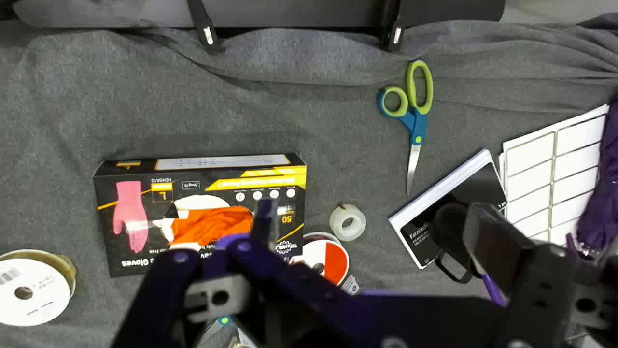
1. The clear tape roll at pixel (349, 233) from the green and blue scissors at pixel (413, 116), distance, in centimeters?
20.7 centimetres
